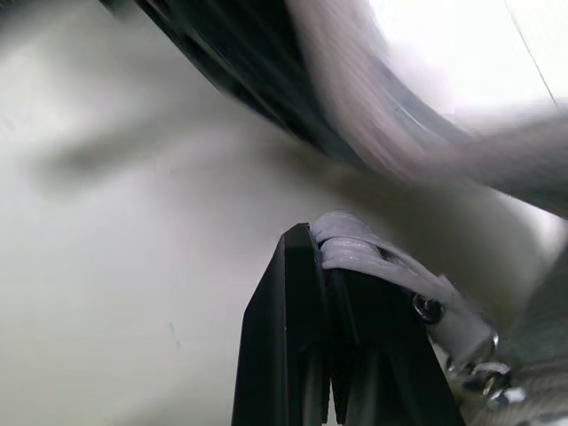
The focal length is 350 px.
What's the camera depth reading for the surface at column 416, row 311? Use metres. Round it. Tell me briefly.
It's roughly 0.06 m from the lens.

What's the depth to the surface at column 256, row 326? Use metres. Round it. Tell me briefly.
The depth is 0.06 m.

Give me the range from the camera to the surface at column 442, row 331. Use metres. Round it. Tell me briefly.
0.08 m or so.

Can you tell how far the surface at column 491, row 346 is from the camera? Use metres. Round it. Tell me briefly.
I'd say 0.08 m.

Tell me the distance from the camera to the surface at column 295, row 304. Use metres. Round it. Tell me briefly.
Roughly 0.06 m.

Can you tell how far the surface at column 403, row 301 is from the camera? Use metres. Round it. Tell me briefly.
Maybe 0.06 m.

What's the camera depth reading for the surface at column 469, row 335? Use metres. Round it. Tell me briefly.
0.08 m from the camera.

